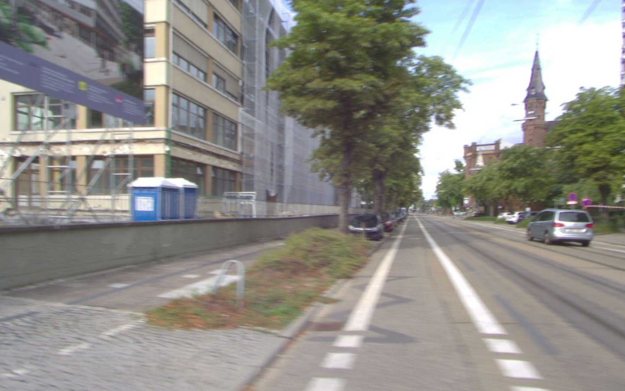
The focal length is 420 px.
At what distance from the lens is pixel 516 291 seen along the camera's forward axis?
26.9 ft

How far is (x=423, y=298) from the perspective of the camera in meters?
7.71

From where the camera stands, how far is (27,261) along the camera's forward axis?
23.7 ft

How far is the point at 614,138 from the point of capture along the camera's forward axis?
31032 millimetres

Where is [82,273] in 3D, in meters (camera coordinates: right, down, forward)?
(-4.55, 1.49, 8.41)

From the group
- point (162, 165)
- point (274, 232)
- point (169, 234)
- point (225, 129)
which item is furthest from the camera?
point (225, 129)

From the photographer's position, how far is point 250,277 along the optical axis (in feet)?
29.8

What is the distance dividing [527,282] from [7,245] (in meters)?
9.99

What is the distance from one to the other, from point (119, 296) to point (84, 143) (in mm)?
25418

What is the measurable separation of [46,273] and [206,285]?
2769 millimetres

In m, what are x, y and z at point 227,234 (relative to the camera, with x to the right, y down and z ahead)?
(-2.99, 1.31, 14.90)

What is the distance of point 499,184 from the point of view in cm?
6014

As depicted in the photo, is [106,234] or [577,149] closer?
[106,234]

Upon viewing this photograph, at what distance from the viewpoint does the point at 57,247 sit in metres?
7.83

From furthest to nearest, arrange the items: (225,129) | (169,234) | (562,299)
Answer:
1. (225,129)
2. (169,234)
3. (562,299)

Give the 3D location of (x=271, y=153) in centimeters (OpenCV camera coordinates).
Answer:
(-408, -393, 4218)

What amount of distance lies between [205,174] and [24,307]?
89.4 feet

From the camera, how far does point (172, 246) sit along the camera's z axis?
11.5 m

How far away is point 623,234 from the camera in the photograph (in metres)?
31.6

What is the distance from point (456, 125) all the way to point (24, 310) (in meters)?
23.3

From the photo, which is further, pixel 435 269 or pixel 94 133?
pixel 94 133

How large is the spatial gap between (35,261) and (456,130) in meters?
22.4

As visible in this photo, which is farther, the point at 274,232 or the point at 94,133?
the point at 94,133
